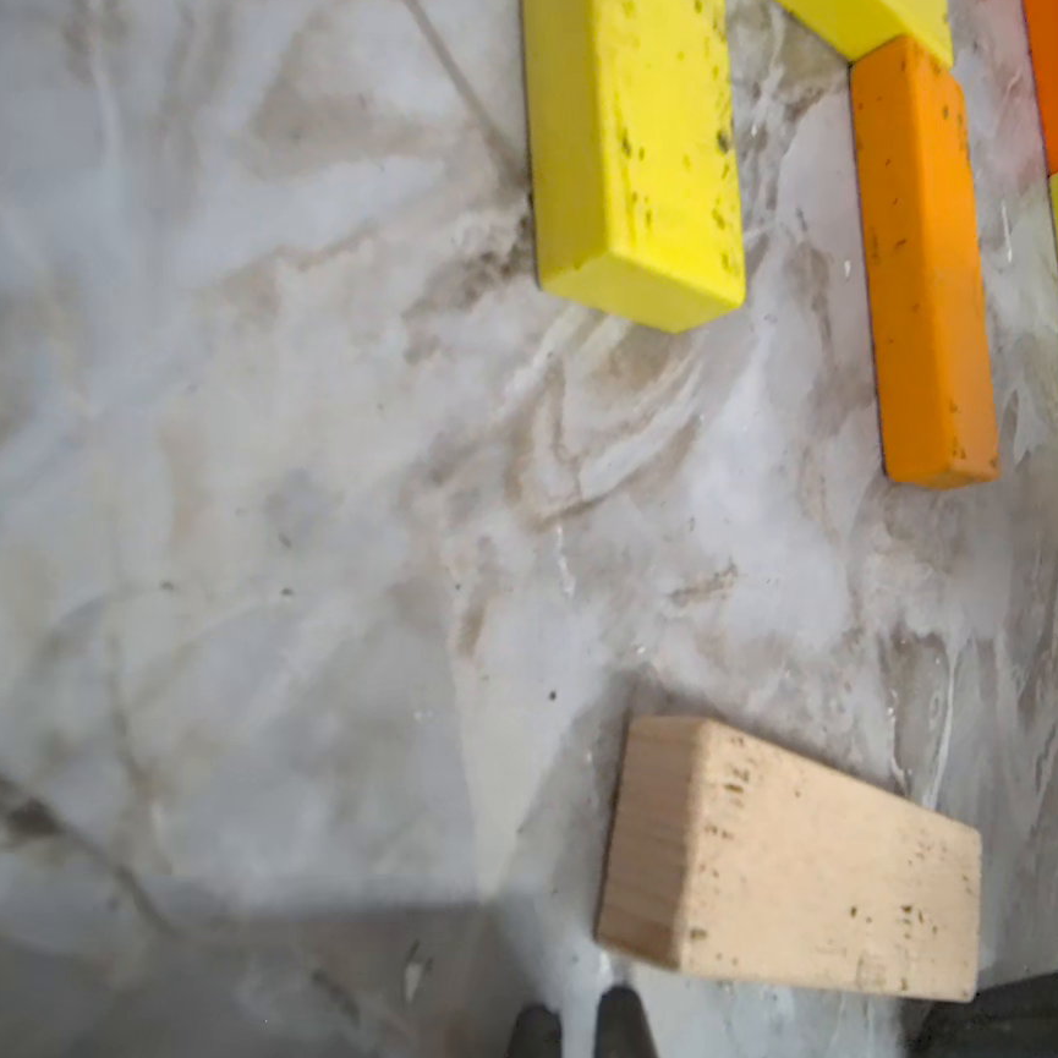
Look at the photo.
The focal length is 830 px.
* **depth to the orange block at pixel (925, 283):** 6.7 in.
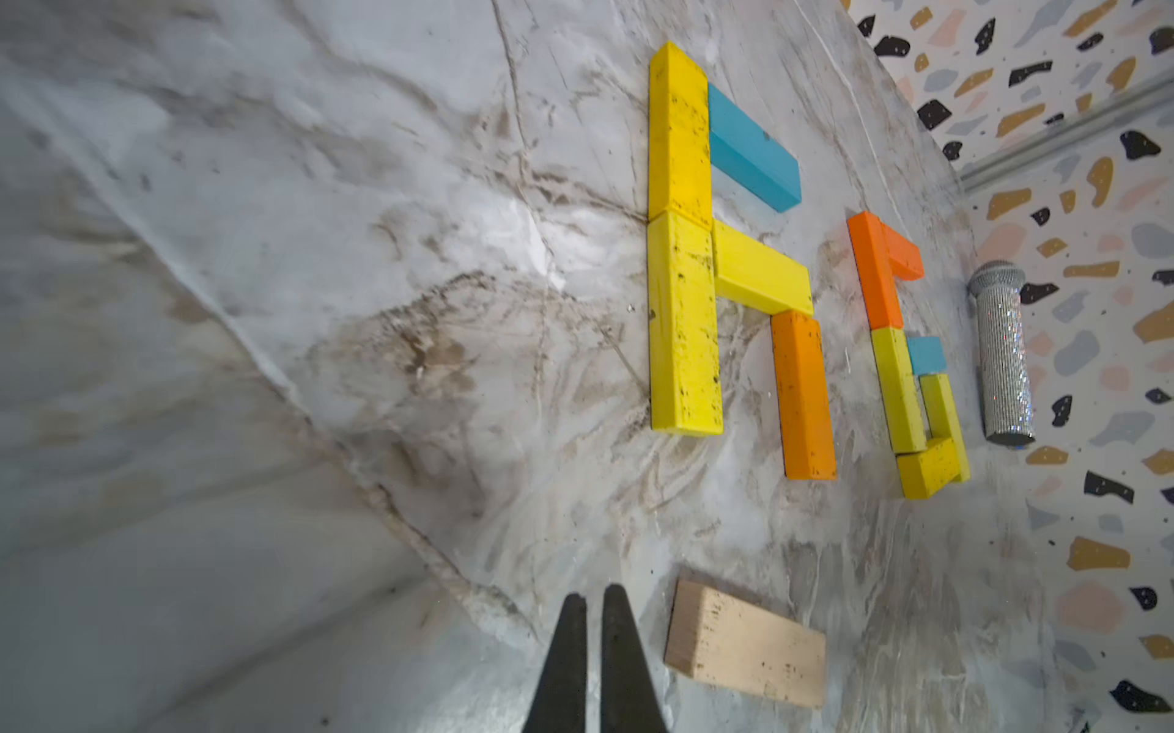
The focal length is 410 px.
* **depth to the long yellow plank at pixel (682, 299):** 6.8 in.
